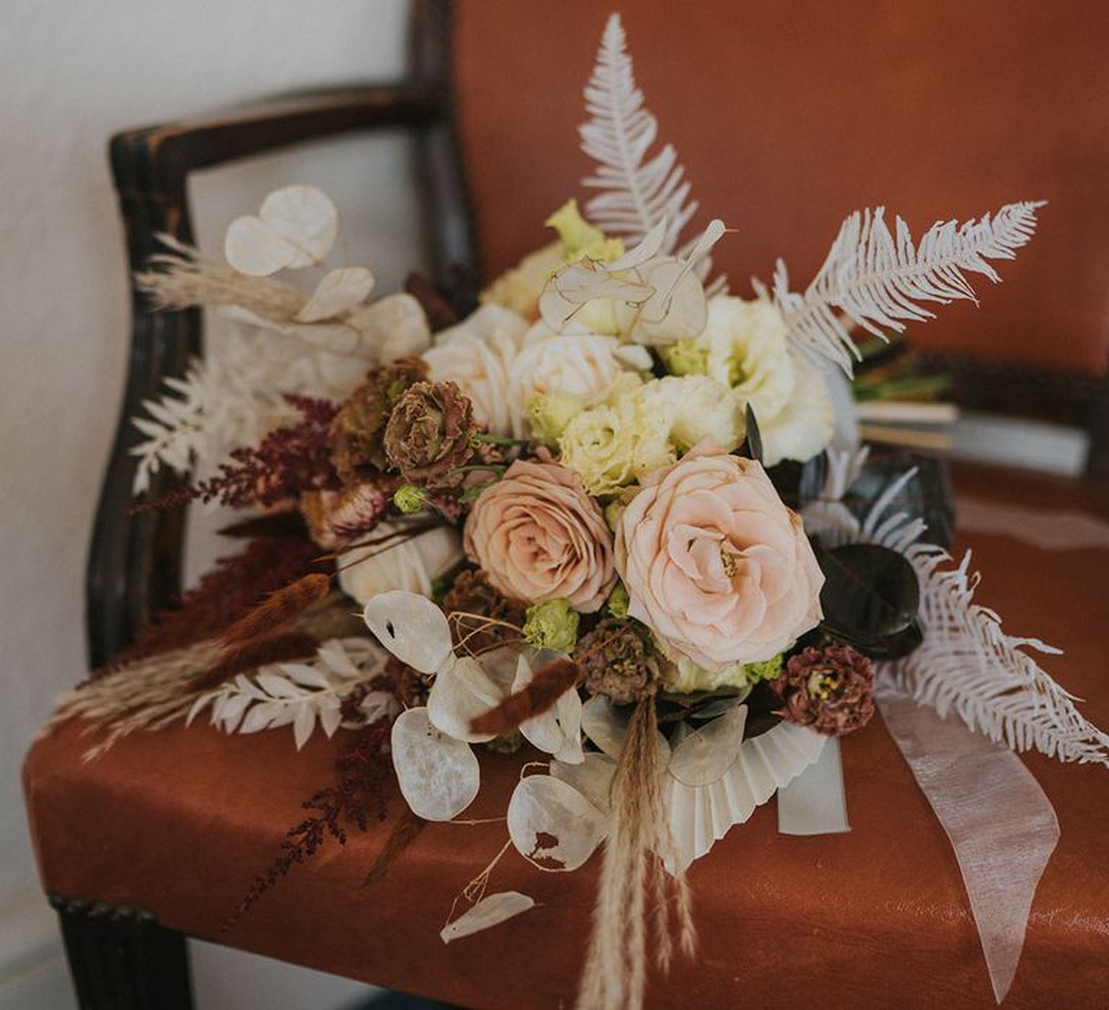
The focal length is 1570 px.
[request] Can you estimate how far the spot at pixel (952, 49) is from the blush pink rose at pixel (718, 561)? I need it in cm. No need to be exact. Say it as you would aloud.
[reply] Forty-four centimetres.
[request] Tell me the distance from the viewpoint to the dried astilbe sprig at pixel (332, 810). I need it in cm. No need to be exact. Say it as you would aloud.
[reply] Seventy centimetres.
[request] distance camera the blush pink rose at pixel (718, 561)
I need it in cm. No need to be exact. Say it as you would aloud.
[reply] Sixty-seven centimetres.
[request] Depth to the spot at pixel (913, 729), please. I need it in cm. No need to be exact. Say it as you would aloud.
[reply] Seventy-five centimetres.
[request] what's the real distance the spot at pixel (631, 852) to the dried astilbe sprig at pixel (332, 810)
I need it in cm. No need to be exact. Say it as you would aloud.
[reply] Fourteen centimetres.
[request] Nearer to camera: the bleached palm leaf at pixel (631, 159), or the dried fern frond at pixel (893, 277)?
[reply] The dried fern frond.
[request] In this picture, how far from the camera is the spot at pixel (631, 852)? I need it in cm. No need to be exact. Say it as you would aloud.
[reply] Sixty-six centimetres.
